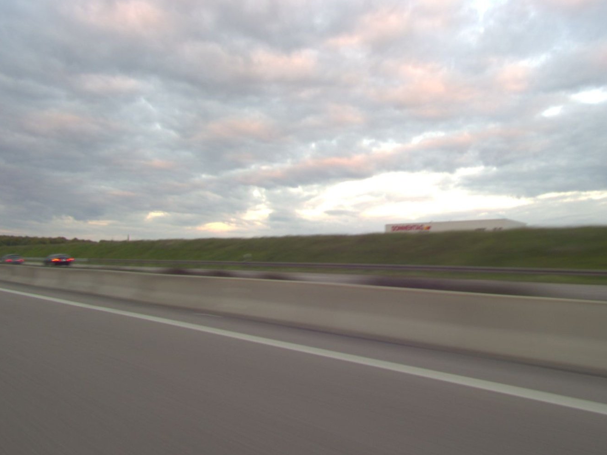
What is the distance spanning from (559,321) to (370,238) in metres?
35.5

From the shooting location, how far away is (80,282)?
17.4 metres

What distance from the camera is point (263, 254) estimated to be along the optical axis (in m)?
48.5

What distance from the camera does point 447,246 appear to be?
1333 inches

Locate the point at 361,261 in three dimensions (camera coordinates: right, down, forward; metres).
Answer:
(4.88, 2.72, 37.68)

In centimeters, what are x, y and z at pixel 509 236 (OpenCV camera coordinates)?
(1465, 59, 3141)

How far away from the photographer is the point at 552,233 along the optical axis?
29.2 metres

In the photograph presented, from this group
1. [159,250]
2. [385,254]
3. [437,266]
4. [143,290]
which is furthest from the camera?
[159,250]

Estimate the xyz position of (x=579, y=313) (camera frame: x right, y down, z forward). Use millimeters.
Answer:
(3366, 1015, 5271)

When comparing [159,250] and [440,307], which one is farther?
[159,250]

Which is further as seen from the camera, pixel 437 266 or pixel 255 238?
pixel 255 238

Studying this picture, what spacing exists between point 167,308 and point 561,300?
31.4ft

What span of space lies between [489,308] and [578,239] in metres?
26.1

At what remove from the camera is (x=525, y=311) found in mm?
5735

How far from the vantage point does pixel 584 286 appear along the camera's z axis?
18858 mm

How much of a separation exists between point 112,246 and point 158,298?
7196cm

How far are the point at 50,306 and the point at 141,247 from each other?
192 feet

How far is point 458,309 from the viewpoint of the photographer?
6.45 metres

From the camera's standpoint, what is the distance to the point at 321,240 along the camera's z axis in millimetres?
45093

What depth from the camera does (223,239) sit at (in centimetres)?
5898

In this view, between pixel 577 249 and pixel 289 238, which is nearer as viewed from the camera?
pixel 577 249

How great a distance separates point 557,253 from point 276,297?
2452 cm

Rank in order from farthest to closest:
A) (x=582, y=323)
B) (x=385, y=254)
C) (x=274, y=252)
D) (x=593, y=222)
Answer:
(x=274, y=252), (x=385, y=254), (x=593, y=222), (x=582, y=323)
